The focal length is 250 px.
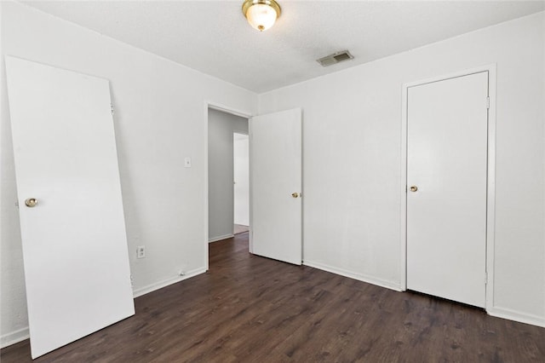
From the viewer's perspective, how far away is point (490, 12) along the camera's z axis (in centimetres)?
200

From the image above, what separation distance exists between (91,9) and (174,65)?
0.96 meters

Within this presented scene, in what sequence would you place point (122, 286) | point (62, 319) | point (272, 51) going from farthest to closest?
point (272, 51), point (122, 286), point (62, 319)

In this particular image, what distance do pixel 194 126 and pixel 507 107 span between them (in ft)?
10.0

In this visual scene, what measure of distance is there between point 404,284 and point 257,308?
5.11 ft

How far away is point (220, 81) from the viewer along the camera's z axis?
3375 millimetres

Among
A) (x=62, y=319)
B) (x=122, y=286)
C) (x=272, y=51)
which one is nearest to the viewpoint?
(x=62, y=319)

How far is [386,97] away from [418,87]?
31cm

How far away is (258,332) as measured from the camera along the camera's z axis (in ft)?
6.45

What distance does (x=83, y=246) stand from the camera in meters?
2.00

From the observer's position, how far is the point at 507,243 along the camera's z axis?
2.16 metres

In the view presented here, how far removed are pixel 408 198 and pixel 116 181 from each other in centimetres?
283

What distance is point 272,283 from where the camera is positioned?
2.86 meters

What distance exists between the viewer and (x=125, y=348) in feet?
5.84

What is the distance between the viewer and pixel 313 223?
11.2 ft

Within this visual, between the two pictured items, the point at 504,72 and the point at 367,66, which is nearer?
the point at 504,72

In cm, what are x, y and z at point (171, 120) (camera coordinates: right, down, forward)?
(-112, -68, 283)

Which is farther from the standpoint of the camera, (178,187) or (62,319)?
(178,187)

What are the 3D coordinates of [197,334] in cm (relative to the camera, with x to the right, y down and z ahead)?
(-57, 117, 194)

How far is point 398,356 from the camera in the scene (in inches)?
67.2

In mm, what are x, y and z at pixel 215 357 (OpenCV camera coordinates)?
(-377, 1170, 1694)

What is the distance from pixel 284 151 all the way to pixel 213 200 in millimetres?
1915
